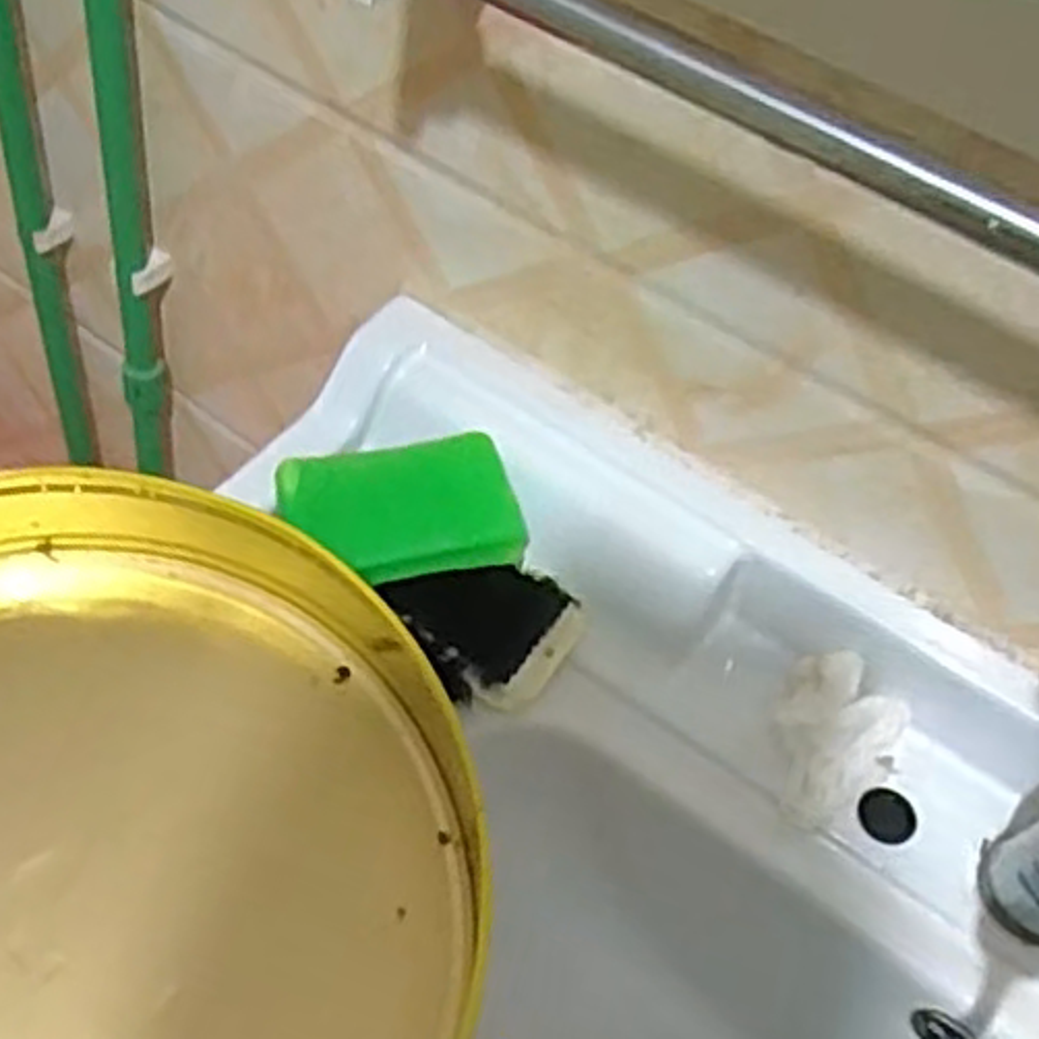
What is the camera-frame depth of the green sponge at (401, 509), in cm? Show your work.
Edges: (275, 514), (509, 481)
Physical size across the view ≈ 10.8 cm
Size in the image = √((509 - 275)² + (514 - 481)²) = 236 px
Focal length ≈ 1230 px
Depth = focal length × physical size / size in the image = 1230 × 10.8 / 236 = 56.3 cm
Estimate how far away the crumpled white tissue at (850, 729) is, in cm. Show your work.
Edges: (827, 652), (827, 827)
Physical size across the view ≈ 7.7 cm
Size in the image = 827 - 652 = 175 px
Depth = focal length × physical size / size in the image = 1230 × 7.7 / 175 = 54.1 cm
